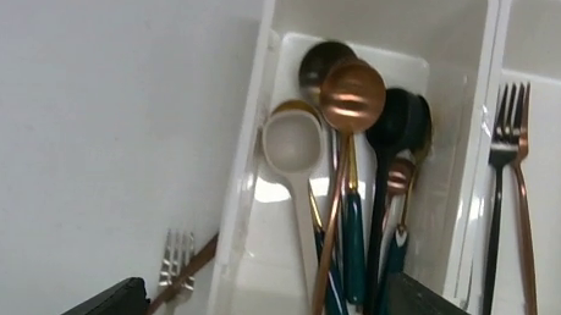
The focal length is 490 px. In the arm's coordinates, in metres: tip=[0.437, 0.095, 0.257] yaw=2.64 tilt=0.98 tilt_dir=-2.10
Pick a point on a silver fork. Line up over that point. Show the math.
Silver fork: at (179, 249)
Spot straight below the gripper: (265, 280)
Gap right in the image ≈ -0.065 m
Gap up in the image ≈ 0.023 m
Image right, in the arm's axes = (cos(yaw), sin(yaw)) = (cos(2.64), sin(2.64)) = (-0.877, 0.481)
Image up, in the arm's axes = (-sin(yaw), cos(yaw)) = (-0.481, -0.877)
Move = gap right × image right + gap up × image up = -0.065 × (-0.877, 0.481) + 0.023 × (-0.481, -0.877) = (0.046, -0.051) m
New position = tip + move = (0.437, 0.095) + (0.046, -0.051) = (0.483, 0.044) m
Distance to move = √(0.046² + (-0.051)²) = 0.069 m
Lined up before the move (within 0.02 m)? 0.069 ≥ 0.02, so no
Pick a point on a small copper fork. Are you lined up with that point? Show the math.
Small copper fork: at (527, 244)
Spot straight below the gripper: (265, 280)
Gap right in the image ≈ 0.206 m
Gap up in the image ≈ 0.026 m
Image right, in the arm's axes = (cos(yaw), sin(yaw)) = (cos(2.64), sin(2.64)) = (-0.877, 0.481)
Image up, in the arm's axes = (-sin(yaw), cos(yaw)) = (-0.481, -0.877)
Move = gap right × image right + gap up × image up = 0.206 × (-0.877, 0.481) + 0.026 × (-0.481, -0.877) = (-0.193, 0.076) m
New position = tip + move = (0.437, 0.095) + (-0.193, 0.076) = (0.244, 0.171) m
Distance to move = √((-0.193)² + 0.076²) = 0.207 m
Lined up (within 0.02 m)? 0.207 ≥ 0.02, so no
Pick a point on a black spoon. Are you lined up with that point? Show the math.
Black spoon: at (401, 127)
Spot straight below the gripper: (265, 280)
Gap right in the image ≈ 0.098 m
Gap up in the image ≈ 0.108 m
Image right, in the arm's axes = (cos(yaw), sin(yaw)) = (cos(2.64), sin(2.64)) = (-0.877, 0.481)
Image up, in the arm's axes = (-sin(yaw), cos(yaw)) = (-0.481, -0.877)
Move = gap right × image right + gap up × image up = 0.098 × (-0.877, 0.481) + 0.108 × (-0.481, -0.877) = (-0.138, -0.048) m
New position = tip + move = (0.437, 0.095) + (-0.138, -0.048) = (0.299, 0.047) m
Distance to move = √((-0.138)² + (-0.048)²) = 0.146 m
Lined up (within 0.02 m)? 0.146 ≥ 0.02, so no
